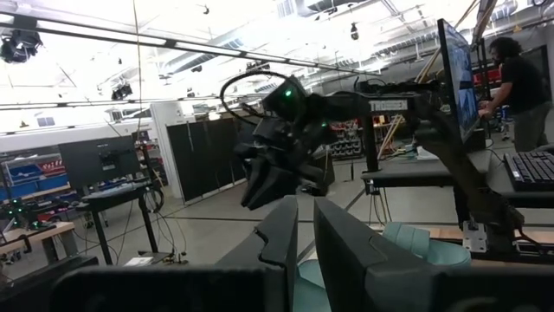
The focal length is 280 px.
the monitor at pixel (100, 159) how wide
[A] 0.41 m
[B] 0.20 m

A

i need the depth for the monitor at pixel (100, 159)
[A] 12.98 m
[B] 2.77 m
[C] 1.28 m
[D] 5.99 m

B

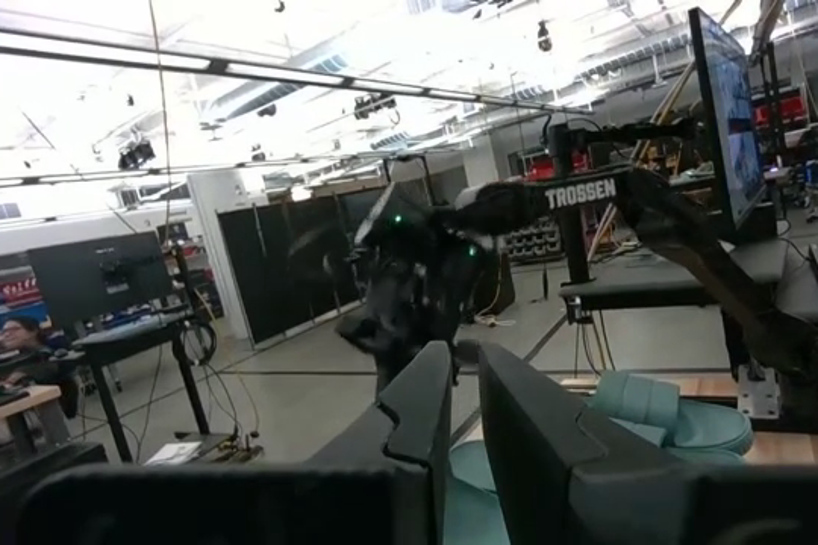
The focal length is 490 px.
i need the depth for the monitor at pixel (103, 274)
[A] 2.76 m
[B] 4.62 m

A

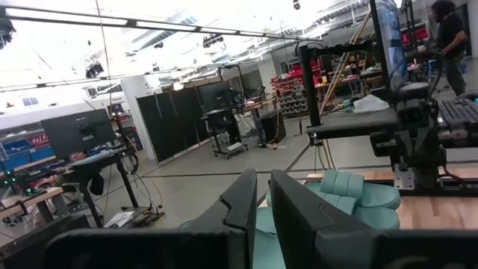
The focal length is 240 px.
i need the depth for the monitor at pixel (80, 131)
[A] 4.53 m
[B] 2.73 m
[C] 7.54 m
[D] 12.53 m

B

